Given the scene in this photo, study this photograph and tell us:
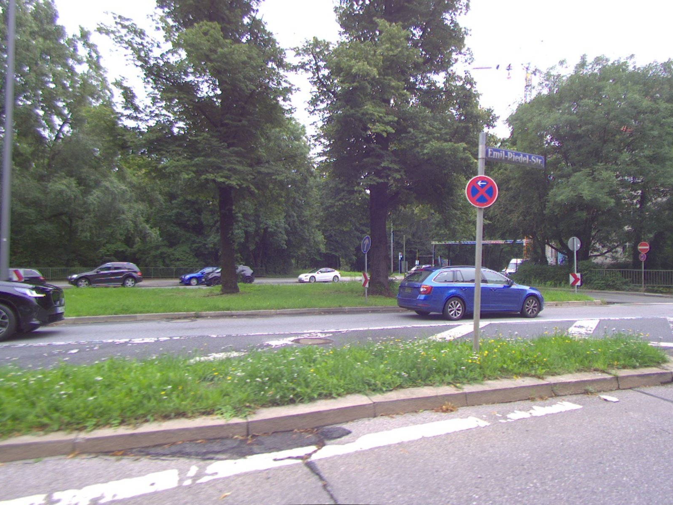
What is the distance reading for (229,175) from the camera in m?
17.5

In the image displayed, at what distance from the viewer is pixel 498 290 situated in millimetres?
11851

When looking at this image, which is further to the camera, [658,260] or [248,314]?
[658,260]

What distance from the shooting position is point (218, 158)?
1534cm

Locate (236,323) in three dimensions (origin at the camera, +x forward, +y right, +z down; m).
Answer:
(9.82, -2.37, 1.62)

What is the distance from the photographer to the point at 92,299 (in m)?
13.2

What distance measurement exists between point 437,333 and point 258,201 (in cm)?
1350

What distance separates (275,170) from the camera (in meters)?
16.5

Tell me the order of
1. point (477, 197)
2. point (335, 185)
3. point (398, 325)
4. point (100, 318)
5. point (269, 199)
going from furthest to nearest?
1. point (269, 199)
2. point (335, 185)
3. point (100, 318)
4. point (398, 325)
5. point (477, 197)

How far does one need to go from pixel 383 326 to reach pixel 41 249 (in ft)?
118

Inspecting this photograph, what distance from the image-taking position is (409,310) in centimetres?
1246

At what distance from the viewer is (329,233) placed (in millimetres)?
79644

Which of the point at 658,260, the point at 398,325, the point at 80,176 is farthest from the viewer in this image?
the point at 80,176

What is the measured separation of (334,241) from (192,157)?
61.4 m

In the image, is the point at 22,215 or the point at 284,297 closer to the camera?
the point at 284,297

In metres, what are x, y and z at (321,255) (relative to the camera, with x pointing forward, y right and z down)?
(76.26, -2.86, 0.58)

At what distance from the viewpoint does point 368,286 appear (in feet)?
58.0

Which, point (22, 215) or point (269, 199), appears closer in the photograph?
point (269, 199)

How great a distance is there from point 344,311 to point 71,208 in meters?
31.5

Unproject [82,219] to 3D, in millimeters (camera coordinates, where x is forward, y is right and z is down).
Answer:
(33296, -20386, -2542)

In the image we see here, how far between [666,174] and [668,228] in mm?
8595

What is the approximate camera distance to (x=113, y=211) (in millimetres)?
34674

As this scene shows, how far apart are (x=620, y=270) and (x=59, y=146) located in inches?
1779
